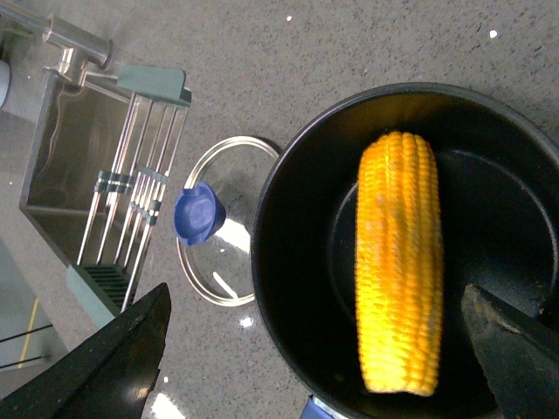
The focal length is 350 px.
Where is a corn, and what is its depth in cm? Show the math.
Location: (398, 246)
Endpoints: (399, 132), (399, 391)
Size in pixels = 391 - 132 = 259 px
Actual size ≈ 15.0 cm
Distance from the camera = focal length * actual size / size in pixels = 350 * 15.0 / 259 = 20.3 cm
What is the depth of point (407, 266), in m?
0.20
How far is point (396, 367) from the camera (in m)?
0.19
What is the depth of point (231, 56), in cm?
39.1
